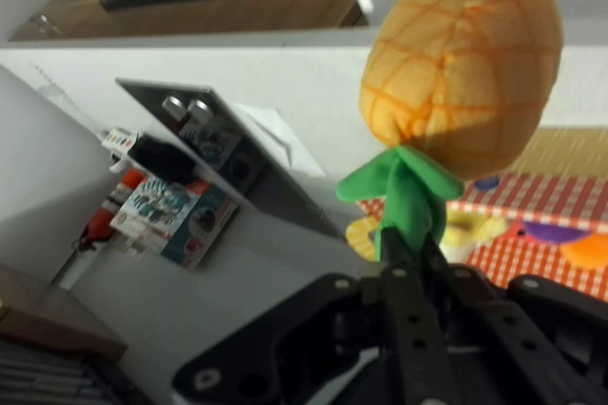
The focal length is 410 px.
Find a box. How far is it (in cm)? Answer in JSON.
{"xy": [172, 218], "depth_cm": 115.9}
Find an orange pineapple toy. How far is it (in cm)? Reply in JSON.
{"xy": [460, 72], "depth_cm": 13.9}
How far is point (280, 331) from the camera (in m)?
0.100
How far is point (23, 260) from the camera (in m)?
1.431
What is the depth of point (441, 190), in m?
0.148
